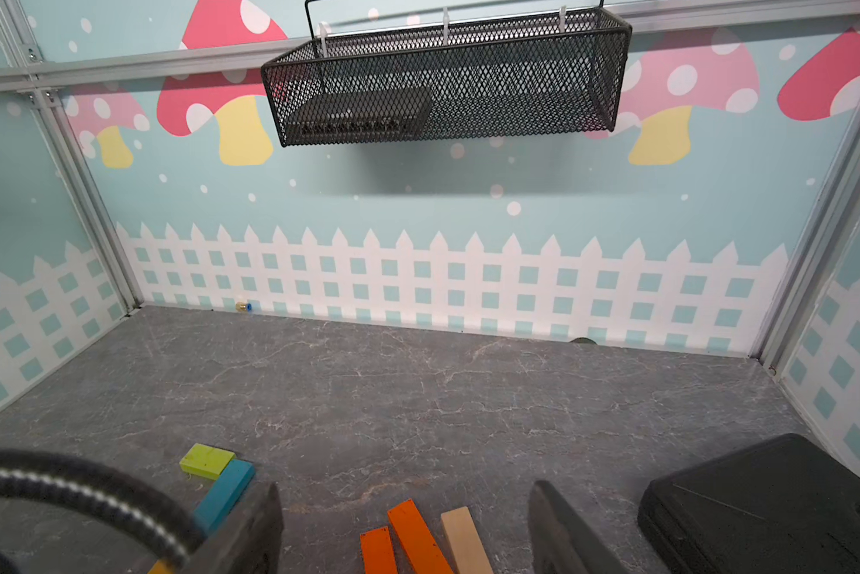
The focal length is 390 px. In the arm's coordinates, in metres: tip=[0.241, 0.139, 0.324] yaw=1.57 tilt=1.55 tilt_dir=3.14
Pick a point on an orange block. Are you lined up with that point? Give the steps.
Orange block: pixel (423, 553)
Where the gripper would land, going straight down: below the image
Offset right in the image ≈ -0.003 m
Offset up in the image ≈ 0.166 m
Image right, in the arm's axes = (cos(yaw), sin(yaw)) = (cos(1.57), sin(1.57)) = (0.001, 1.000)
Image up, in the arm's axes = (-sin(yaw), cos(yaw)) = (-1.000, 0.001)
Move = offset right × image right + offset up × image up = -0.003 × (0.001, 1.000) + 0.166 × (-1.000, 0.001) = (-0.166, -0.003) m
Goal = tip + move = (0.241, 0.139) + (-0.166, -0.003) = (0.075, 0.136) m
Length of the move = √((-0.166)² + (-0.003)²) = 0.166 m
Lined up (within 0.02 m)? 0.166 ≥ 0.02, so no
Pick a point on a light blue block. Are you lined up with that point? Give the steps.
Light blue block: pixel (228, 487)
Where the gripper would land, going straight down: below the image
Offset right in the image ≈ -0.224 m
Offset up in the image ≈ 0.241 m
Image right, in the arm's axes = (cos(yaw), sin(yaw)) = (cos(1.57), sin(1.57)) = (0.001, 1.000)
Image up, in the arm's axes = (-sin(yaw), cos(yaw)) = (-1.000, 0.001)
Move = offset right × image right + offset up × image up = -0.224 × (0.001, 1.000) + 0.241 × (-1.000, 0.001) = (-0.241, -0.224) m
Goal = tip + move = (0.241, 0.139) + (-0.241, -0.224) = (0.000, -0.085) m
Length of the move = √((-0.241)² + (-0.224)²) = 0.329 m
Lined up (within 0.02 m)? 0.329 ≥ 0.02, so no
